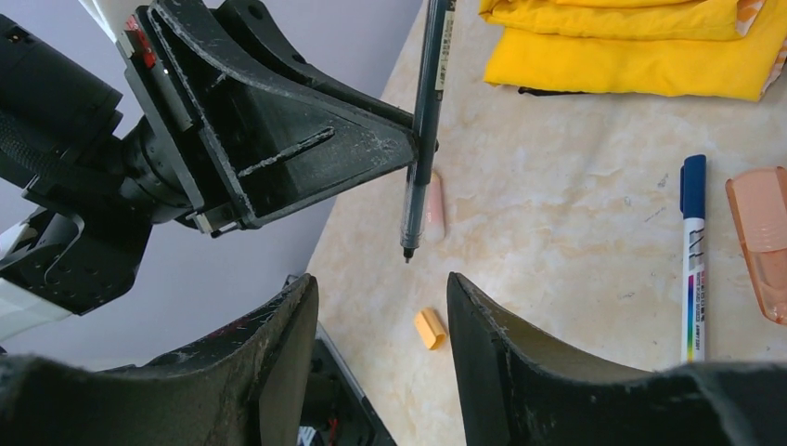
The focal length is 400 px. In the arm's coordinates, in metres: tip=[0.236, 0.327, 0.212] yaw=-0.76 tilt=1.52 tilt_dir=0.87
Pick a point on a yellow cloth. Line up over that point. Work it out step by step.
Yellow cloth: at (556, 62)
Spot straight below the gripper: (634, 372)
Gap right in the picture ≈ 0.040 m, after correcting for the viewing angle (in raw pixels, the point is left of the landing spot)
Gap up in the picture ≈ 0.242 m
Picture right, in the arm's axes = (cos(yaw), sin(yaw)) = (cos(-0.76), sin(-0.76)) = (0.725, -0.689)
Picture up, in the arm's axes = (-sin(yaw), cos(yaw)) = (0.689, 0.725)
Move = gap right × picture right + gap up × picture up = 0.040 × (0.725, -0.689) + 0.242 × (0.689, 0.725) = (0.196, 0.148) m
New position = tip + move = (0.236, 0.327) + (0.196, 0.148) = (0.432, 0.475) m
Length of the move = √(0.196² + 0.148²) = 0.246 m
Lined up to begin with (within 0.02 m)? 0.246 ≥ 0.02, so no
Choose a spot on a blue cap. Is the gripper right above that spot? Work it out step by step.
Blue cap: at (692, 171)
Spot straight below the gripper: (634, 372)
Gap right in the picture ≈ 0.081 m
Gap up in the picture ≈ 0.102 m
Picture right, in the arm's axes = (cos(yaw), sin(yaw)) = (cos(-0.76), sin(-0.76)) = (0.725, -0.689)
Picture up, in the arm's axes = (-sin(yaw), cos(yaw)) = (0.689, 0.725)
Move = gap right × picture right + gap up × picture up = 0.081 × (0.725, -0.689) + 0.102 × (0.689, 0.725) = (0.129, 0.018) m
New position = tip + move = (0.236, 0.327) + (0.129, 0.018) = (0.365, 0.345) m
Length of the move = √(0.129² + 0.018²) = 0.130 m
Lined up (within 0.02 m)? 0.130 ≥ 0.02, so no
